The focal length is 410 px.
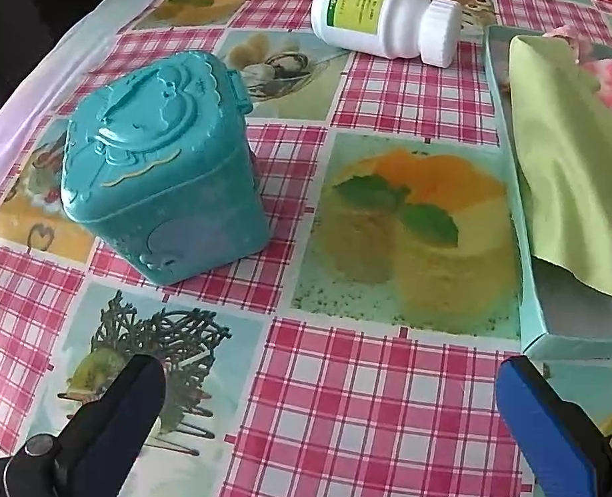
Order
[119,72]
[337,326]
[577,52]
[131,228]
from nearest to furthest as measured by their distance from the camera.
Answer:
[131,228] < [337,326] < [577,52] < [119,72]

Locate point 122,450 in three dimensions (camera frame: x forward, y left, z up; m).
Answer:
(0.079, 0.043, -0.046)

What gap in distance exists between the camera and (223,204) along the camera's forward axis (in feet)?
0.54

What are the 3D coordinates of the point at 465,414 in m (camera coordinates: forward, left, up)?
(0.155, -0.067, -0.071)

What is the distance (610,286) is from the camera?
13.5cm

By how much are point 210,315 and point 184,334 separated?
0.02 meters

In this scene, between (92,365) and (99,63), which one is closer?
(92,365)

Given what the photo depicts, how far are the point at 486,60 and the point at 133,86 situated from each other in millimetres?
222

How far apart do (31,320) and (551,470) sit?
26.7cm

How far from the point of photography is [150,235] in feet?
0.54

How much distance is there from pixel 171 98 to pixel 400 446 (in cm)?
17.0

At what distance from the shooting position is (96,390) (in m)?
0.18

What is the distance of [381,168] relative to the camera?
228 mm

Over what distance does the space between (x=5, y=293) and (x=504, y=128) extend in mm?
328

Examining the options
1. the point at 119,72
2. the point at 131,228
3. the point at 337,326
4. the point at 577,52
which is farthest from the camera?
the point at 119,72

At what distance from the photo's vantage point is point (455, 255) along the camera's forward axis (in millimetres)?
194

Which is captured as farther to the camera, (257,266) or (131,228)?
(257,266)

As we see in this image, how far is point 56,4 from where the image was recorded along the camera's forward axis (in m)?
0.52

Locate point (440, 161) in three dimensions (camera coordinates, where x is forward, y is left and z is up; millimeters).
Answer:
(224, -77, 50)

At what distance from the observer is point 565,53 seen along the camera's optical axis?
159 millimetres

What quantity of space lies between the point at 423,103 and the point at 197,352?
206mm

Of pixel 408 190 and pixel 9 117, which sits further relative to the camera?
pixel 9 117

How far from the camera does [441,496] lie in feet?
0.45
